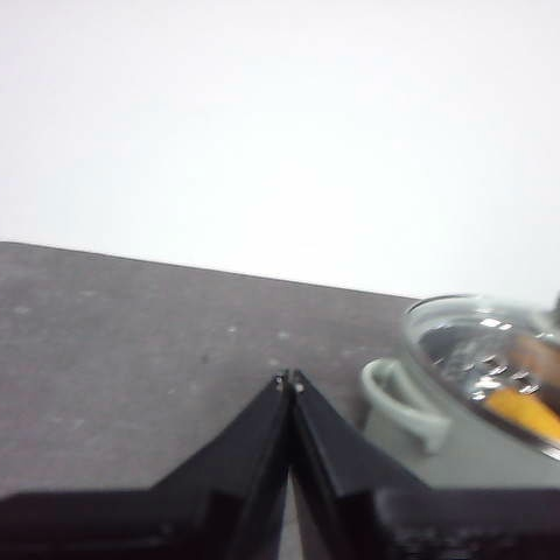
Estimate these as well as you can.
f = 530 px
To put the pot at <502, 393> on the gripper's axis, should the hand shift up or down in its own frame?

Move down.

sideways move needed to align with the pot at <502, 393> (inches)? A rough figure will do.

Should be 7 inches right.

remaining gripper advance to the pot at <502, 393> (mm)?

282 millimetres or so.

